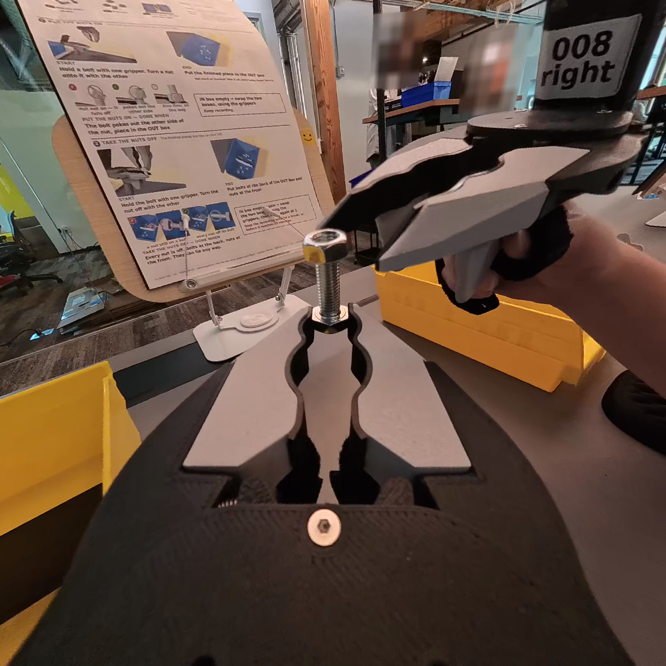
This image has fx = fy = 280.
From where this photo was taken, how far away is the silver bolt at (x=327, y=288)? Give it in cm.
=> 12 centimeters
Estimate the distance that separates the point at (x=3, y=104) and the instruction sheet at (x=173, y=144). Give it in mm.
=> 7185 millimeters
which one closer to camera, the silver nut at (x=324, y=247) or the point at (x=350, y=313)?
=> The silver nut at (x=324, y=247)
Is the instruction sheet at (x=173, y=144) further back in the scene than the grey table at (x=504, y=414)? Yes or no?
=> Yes
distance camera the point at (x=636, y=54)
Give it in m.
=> 0.13 meters
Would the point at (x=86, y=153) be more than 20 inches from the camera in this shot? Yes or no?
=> No
